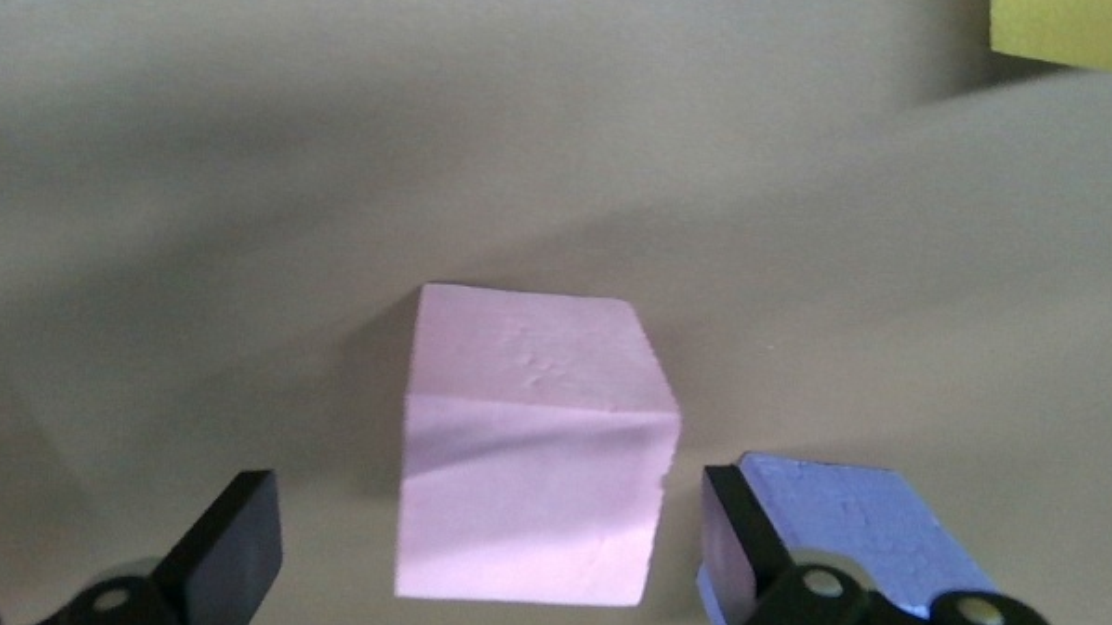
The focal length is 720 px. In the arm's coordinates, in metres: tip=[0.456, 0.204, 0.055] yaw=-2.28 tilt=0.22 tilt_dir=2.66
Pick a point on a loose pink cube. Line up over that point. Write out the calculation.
Loose pink cube: pixel (530, 473)
Where the gripper would land: (492, 473)
Offset right in the picture: about 0.009 m
Offset up in the picture: about 0.000 m
Picture right, in the arm's axes = (cos(yaw), sin(yaw)) = (cos(-2.28), sin(-2.28)) = (-0.651, -0.759)
Picture up, in the arm's axes = (-sin(yaw), cos(yaw)) = (0.759, -0.651)
Move = offset right * picture right + offset up * picture up = 0.009 * (-0.651, -0.759) + 0.000 * (0.759, -0.651) = (-0.006, -0.007) m
New position = tip + move = (0.456, 0.204) + (-0.006, -0.007) = (0.450, 0.197) m
Distance to move = sqrt((-0.006)^2 + (-0.007)^2) = 0.009 m
Already lined up (within 0.02 m)? 0.009 < 0.02, so yes
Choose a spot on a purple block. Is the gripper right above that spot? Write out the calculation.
Purple block: pixel (854, 508)
Where the gripper would land: (492, 473)
Offset right in the picture: about 0.113 m
Offset up in the picture: about -0.053 m
Picture right, in the arm's axes = (cos(yaw), sin(yaw)) = (cos(-2.28), sin(-2.28)) = (-0.651, -0.759)
Picture up, in the arm's axes = (-sin(yaw), cos(yaw)) = (0.759, -0.651)
Move = offset right * picture right + offset up * picture up = 0.113 * (-0.651, -0.759) + (-0.053) * (0.759, -0.651) = (-0.114, -0.051) m
New position = tip + move = (0.456, 0.204) + (-0.114, -0.051) = (0.342, 0.153) m
Distance to move = sqrt((-0.114)^2 + (-0.051)^2) = 0.125 m
Lined up (within 0.02 m)? 0.125 >= 0.02, so no
